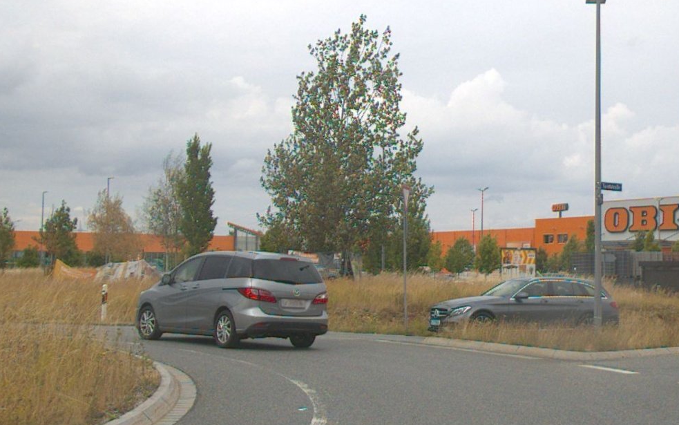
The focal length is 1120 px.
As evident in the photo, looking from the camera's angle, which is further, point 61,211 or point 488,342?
point 61,211

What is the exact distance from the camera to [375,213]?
45455mm

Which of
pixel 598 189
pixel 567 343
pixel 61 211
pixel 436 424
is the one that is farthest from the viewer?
pixel 61 211

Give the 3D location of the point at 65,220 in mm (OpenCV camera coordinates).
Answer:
(-16748, 466, 70887)

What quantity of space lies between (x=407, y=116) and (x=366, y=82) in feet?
7.22

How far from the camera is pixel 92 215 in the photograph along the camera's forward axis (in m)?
78.9

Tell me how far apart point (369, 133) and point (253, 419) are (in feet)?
121

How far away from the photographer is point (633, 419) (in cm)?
1054

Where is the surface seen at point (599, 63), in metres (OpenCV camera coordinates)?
(5.30, -2.89, 22.36)

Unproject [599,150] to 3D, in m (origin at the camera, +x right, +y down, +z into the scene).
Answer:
(5.27, -1.19, 22.24)

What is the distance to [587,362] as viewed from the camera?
17.8 metres

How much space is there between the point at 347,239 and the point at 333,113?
522 cm

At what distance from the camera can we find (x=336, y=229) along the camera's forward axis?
148 ft

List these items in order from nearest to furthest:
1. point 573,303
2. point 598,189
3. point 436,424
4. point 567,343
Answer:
point 436,424 < point 567,343 < point 598,189 < point 573,303

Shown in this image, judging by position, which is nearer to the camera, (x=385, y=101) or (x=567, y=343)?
(x=567, y=343)

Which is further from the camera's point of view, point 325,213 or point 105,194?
point 105,194

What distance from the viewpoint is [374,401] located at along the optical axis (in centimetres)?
1188

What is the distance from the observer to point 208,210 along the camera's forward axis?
51.8m

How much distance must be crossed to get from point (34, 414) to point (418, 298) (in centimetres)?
2479

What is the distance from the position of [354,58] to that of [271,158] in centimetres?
550

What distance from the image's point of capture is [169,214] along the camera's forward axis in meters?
58.9

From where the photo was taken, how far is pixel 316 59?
45.8 meters

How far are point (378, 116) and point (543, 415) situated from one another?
3576 centimetres
